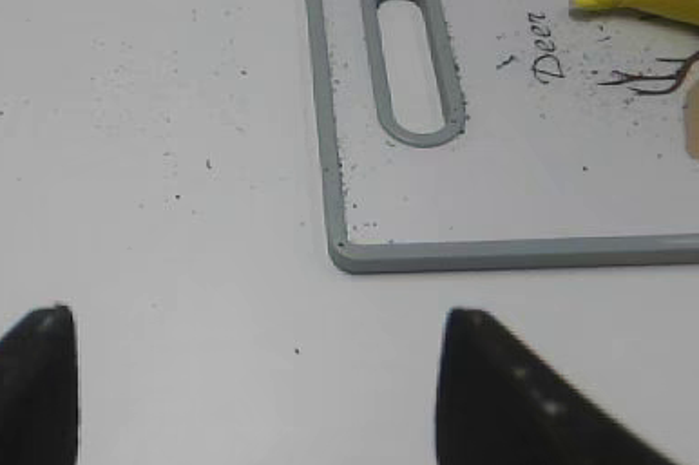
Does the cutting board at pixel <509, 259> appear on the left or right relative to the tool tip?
right
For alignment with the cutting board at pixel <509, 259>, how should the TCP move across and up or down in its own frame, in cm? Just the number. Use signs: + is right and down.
10.7, 10.2
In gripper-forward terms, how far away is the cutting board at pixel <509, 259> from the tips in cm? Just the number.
22.5
